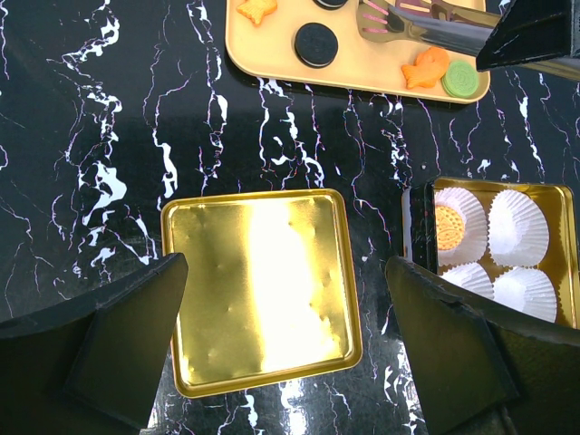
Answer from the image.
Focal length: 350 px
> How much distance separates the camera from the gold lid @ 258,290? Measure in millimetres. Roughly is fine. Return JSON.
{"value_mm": 336}
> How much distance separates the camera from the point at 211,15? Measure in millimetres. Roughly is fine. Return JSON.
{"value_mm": 359}
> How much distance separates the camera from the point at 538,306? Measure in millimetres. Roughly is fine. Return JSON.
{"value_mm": 374}
